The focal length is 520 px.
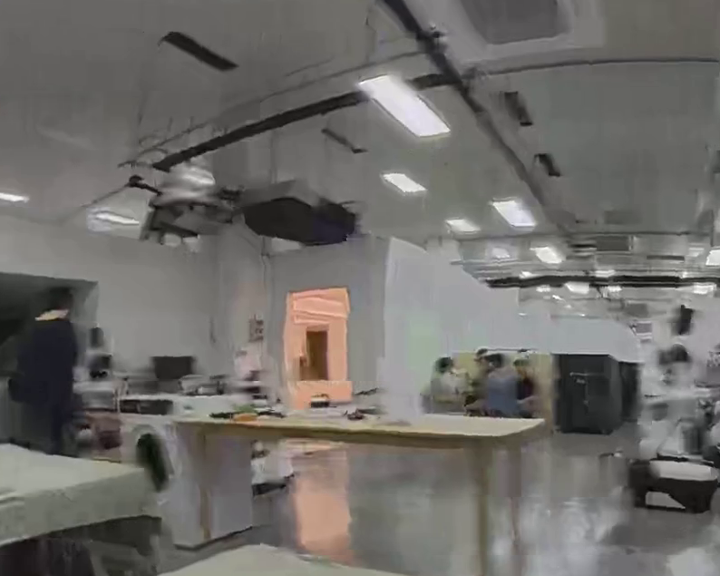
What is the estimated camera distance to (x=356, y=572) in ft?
3.746

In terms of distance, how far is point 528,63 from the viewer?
6.237 metres

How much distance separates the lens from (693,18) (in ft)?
14.921

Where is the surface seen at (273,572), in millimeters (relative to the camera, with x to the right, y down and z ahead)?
(-251, 693, 1164)

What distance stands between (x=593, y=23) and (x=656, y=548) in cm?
333.6

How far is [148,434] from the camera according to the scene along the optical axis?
2829 mm

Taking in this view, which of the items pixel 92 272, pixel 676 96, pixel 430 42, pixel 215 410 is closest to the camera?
pixel 215 410

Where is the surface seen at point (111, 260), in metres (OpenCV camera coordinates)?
(-3.793, -0.608, 7.527)

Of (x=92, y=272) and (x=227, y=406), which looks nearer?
(x=227, y=406)

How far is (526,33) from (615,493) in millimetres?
3650

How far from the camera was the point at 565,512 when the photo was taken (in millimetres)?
3237

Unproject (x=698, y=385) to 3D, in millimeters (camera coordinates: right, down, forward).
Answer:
(2350, 582, 3014)

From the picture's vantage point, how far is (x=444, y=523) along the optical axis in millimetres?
3182

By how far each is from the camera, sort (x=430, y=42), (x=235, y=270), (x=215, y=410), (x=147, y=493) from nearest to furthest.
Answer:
(x=147, y=493)
(x=215, y=410)
(x=430, y=42)
(x=235, y=270)

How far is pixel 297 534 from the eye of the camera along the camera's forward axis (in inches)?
117.17

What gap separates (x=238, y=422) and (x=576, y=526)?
7.308 feet

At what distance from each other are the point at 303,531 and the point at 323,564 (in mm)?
2039

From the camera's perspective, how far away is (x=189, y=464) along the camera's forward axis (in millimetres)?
2668

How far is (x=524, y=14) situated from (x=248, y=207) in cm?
504.7

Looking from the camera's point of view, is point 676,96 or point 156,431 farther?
point 676,96

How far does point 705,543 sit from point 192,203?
7.812m

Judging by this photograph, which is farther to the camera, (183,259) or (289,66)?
(183,259)

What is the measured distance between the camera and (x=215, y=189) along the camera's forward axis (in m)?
8.062
